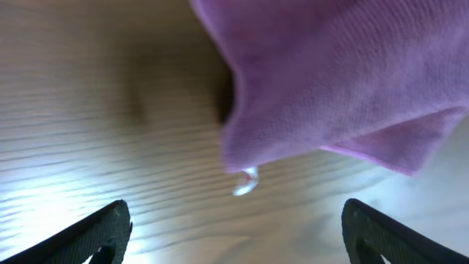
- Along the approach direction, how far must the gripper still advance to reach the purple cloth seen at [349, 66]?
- Looks like 3.0 cm.
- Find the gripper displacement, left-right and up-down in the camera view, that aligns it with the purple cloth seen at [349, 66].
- Roughly 4.9 cm to the right and 5.5 cm up.
